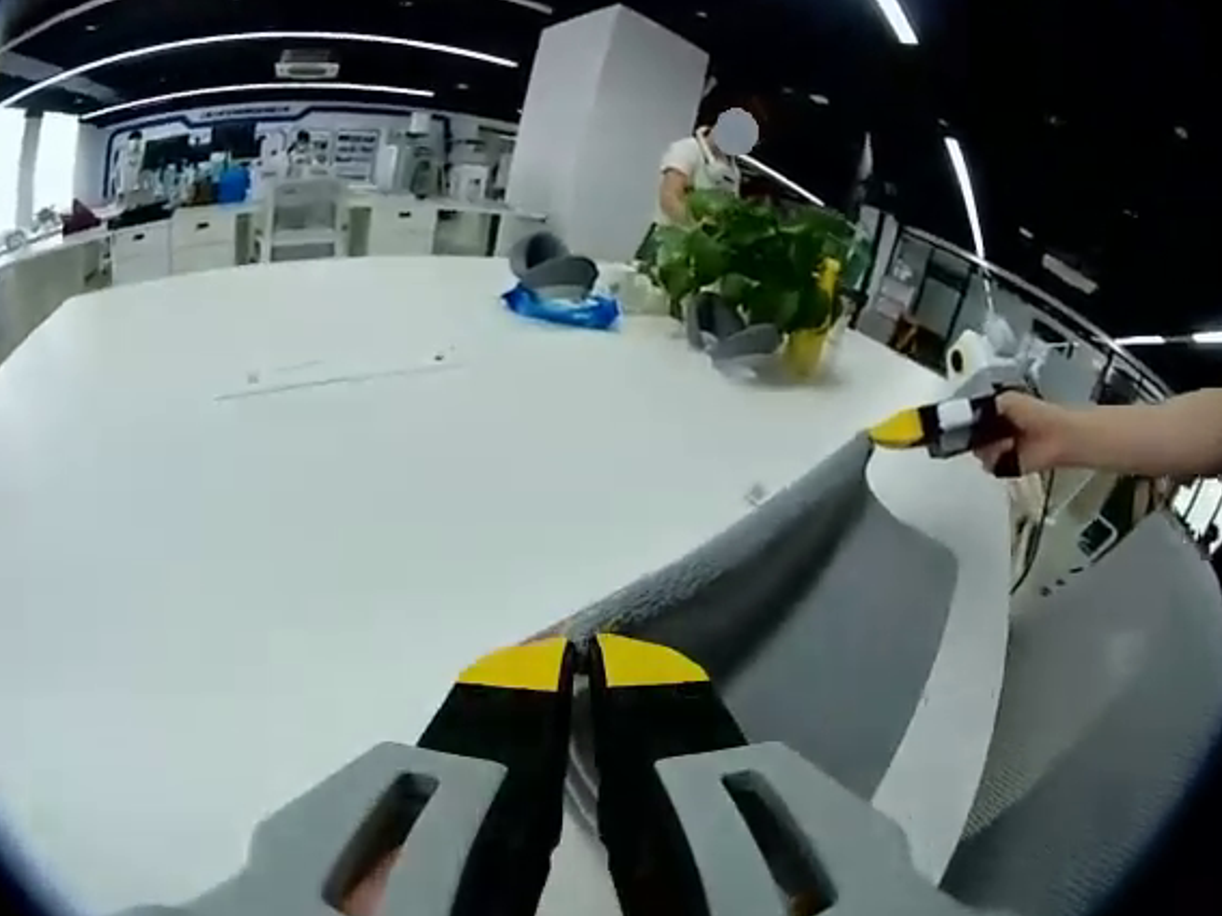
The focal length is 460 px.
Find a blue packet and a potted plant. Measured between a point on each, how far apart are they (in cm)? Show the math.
Blue packet: at (598, 313), depth ≈ 67.3 cm
Potted plant: at (783, 261), depth ≈ 63.0 cm
Offset in the image plane ≈ 29.9 cm
Depth offset = 67.3 − 63.0 = 4.3 cm
Straight-line distance = √(offset in the image plane² + depth offset²) = √(29.9² + 4.3²) = 30.2 cm
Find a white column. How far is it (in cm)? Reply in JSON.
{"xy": [617, 82], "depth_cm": 264.2}
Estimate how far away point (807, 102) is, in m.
3.11
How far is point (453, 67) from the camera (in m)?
4.07
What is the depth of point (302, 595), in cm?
18.4
